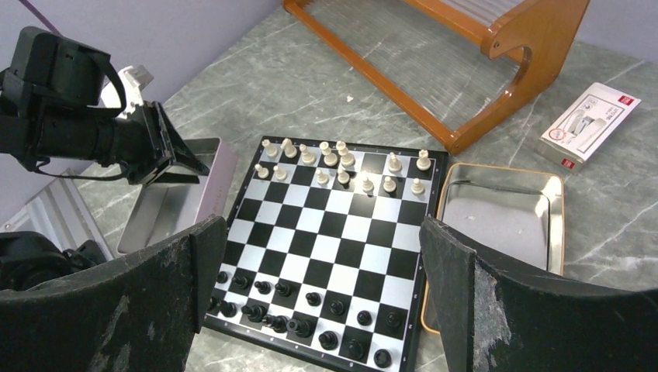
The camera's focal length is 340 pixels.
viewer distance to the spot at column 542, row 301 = 6.1 cm.
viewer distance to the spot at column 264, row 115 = 57.8 cm.
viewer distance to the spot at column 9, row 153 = 31.0 cm.
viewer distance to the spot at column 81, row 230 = 55.6 cm.
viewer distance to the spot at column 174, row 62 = 66.0 cm.
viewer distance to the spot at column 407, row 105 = 48.1 cm.
